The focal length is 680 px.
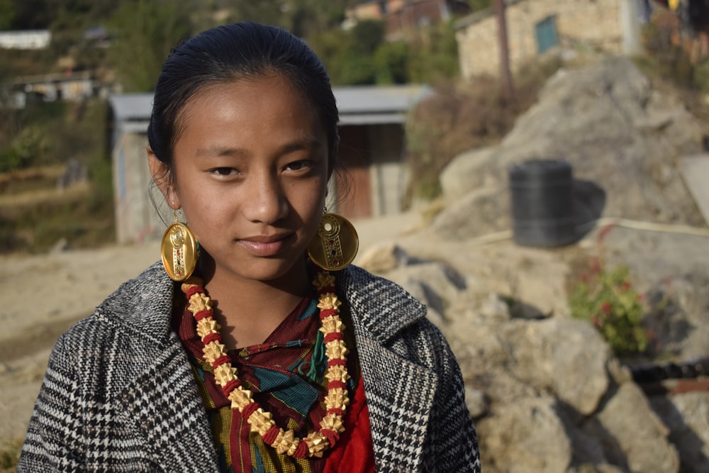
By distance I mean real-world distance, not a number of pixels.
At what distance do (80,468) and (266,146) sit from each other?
2.20 ft

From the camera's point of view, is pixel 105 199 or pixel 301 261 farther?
pixel 105 199

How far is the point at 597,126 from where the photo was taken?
9555 mm

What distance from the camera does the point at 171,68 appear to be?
1345mm

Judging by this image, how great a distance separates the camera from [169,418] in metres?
1.27

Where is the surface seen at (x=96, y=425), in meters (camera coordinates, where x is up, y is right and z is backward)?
(-0.34, -0.47, -1.24)

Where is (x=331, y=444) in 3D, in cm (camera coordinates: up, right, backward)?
(-42, -5, -137)

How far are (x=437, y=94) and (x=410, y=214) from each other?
258cm

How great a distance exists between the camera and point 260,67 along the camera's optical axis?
130 cm

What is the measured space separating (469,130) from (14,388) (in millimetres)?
10516

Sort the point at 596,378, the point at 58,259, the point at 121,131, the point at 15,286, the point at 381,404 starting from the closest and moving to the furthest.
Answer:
the point at 381,404 → the point at 596,378 → the point at 15,286 → the point at 58,259 → the point at 121,131

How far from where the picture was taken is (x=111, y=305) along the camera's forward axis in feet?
4.41

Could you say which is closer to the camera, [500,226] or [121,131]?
[500,226]

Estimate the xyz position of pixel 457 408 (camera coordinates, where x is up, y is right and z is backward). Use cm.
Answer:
(-39, 23, -154)

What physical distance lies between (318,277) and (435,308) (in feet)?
9.63

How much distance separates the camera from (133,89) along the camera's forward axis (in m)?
20.8

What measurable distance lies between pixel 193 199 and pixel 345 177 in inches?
19.1

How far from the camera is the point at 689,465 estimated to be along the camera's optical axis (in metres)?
4.52

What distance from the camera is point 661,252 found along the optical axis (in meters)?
7.65

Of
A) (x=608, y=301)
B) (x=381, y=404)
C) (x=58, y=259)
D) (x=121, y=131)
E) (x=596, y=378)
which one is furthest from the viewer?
(x=121, y=131)

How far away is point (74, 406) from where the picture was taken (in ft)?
4.02

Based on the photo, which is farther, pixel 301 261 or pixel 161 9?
pixel 161 9

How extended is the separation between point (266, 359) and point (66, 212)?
21.6 m
